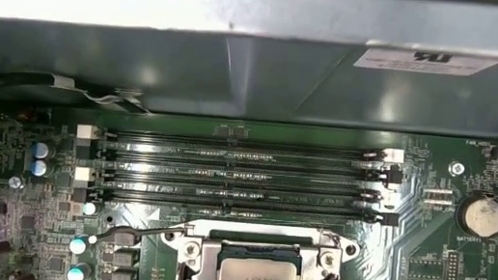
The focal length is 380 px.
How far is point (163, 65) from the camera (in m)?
0.13
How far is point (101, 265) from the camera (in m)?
0.20
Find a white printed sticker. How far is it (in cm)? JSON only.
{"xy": [380, 59], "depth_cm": 9.0}
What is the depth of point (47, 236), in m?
0.20
